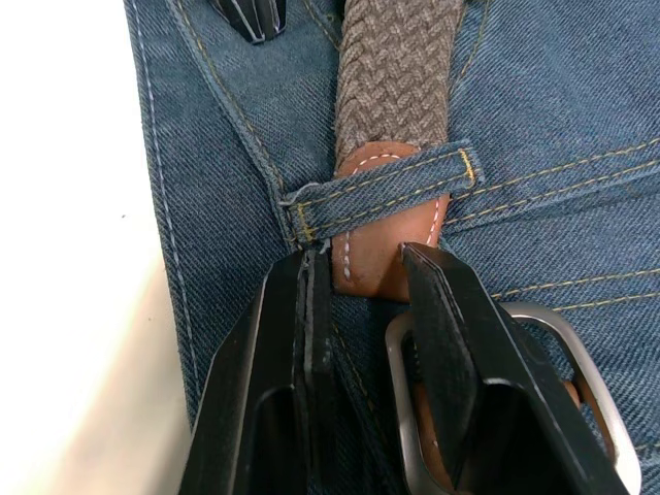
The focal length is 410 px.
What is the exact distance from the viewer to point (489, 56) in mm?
126

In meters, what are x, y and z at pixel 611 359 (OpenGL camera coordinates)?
(0.067, -0.027, -0.096)

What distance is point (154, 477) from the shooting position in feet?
0.32

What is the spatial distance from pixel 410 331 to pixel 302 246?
3.3 cm

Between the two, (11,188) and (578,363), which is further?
(11,188)

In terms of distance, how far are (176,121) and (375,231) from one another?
0.07 meters

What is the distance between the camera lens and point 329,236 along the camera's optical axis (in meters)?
0.10

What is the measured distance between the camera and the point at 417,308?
8.6cm

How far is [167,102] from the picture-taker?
12.1 cm

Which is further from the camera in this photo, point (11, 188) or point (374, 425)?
point (11, 188)

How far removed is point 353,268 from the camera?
0.326 feet

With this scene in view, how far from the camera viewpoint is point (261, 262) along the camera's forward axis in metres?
0.10

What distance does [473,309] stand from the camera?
6.7 cm

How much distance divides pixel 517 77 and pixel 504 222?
0.162 feet

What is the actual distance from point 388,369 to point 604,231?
0.233ft

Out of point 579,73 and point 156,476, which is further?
point 579,73

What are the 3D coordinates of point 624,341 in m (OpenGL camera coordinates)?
(0.072, -0.024, -0.098)

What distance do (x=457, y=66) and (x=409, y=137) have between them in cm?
3.8

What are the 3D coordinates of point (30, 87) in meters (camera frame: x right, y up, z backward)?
(-0.106, 0.056, -0.140)

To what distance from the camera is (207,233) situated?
105 mm

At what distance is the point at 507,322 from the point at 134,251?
101mm
